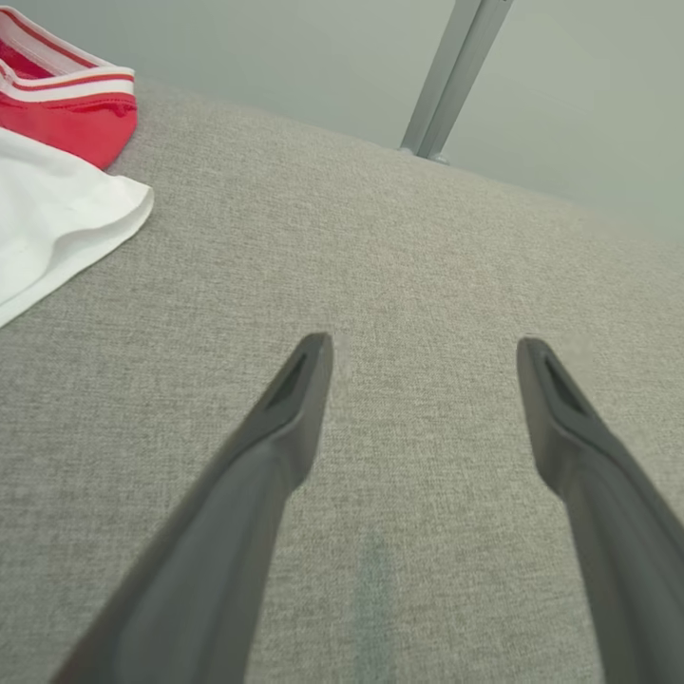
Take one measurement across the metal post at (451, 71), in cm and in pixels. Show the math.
True size ≈ 6.4 cm
Edges: (431, 62), (473, 82)
Size in pixels = √((473 - 431)² + (82 - 62)²) = 47 px
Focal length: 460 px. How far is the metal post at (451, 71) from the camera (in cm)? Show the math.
Depth = focal length × true size / size in pixels = 460 × 6.4 / 47 = 62.6 cm
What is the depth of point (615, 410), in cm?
23.1
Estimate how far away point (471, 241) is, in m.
0.291
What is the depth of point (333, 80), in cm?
57.0
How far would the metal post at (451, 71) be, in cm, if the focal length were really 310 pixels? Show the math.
Depth = focal length × true size / size in pixels = 310 × 6.4 / 47 = 42.2 cm
